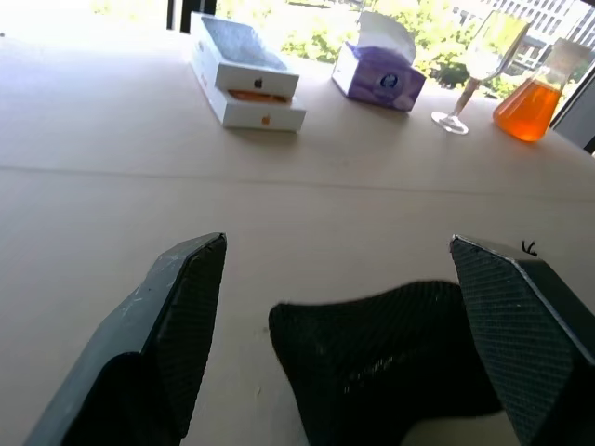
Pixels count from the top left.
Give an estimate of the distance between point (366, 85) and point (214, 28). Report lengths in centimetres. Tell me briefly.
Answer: A straight line from point (366, 85) to point (214, 28) would be 21.2 centimeters long.
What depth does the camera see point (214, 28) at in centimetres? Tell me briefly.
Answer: The camera is separated from point (214, 28) by 42.6 centimeters.
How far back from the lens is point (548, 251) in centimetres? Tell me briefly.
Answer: Seen from the camera, point (548, 251) lies at a depth of 34.8 centimeters.
